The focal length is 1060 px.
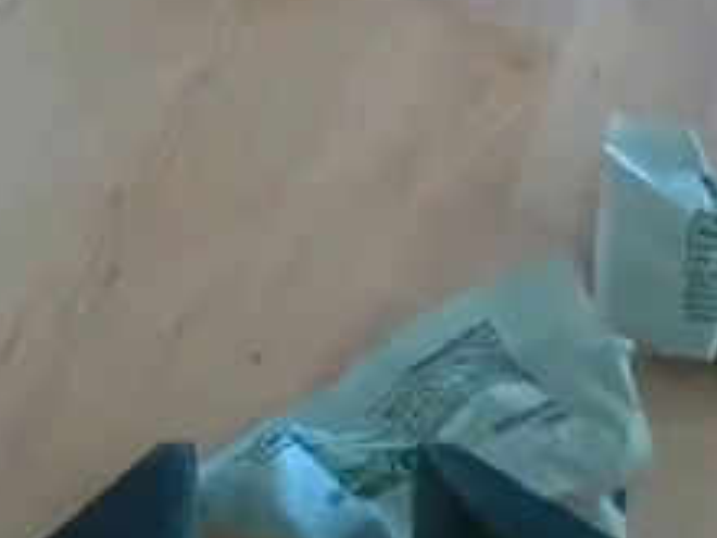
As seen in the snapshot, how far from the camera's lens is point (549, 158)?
15.4cm

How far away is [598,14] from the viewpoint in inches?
6.61

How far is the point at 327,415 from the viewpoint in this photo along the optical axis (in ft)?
0.41

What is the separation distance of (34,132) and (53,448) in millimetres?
45

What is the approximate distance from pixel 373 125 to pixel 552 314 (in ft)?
0.12

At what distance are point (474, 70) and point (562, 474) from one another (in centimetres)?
6.4

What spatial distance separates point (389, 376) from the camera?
127 mm

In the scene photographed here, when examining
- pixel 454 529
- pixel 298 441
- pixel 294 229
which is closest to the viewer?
pixel 454 529

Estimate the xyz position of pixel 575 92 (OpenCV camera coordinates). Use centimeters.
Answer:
(3.1, -2.5, 16.0)

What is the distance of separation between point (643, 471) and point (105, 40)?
9.2 cm

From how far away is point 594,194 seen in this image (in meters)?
0.15

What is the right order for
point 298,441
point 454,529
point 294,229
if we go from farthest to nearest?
point 294,229, point 298,441, point 454,529

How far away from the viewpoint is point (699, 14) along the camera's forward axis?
0.17 m

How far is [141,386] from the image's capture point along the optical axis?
0.418 ft

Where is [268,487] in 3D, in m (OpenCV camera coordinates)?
(-0.010, 0.024, 0.113)

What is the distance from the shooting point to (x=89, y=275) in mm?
133

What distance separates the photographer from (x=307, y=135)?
0.15m

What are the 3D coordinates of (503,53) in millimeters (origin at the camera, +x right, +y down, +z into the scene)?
(21, -31, 161)

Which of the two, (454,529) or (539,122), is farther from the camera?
(539,122)

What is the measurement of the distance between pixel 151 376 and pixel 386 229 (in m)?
0.04

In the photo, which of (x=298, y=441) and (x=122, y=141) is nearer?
(x=298, y=441)

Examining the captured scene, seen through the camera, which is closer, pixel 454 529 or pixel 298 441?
pixel 454 529
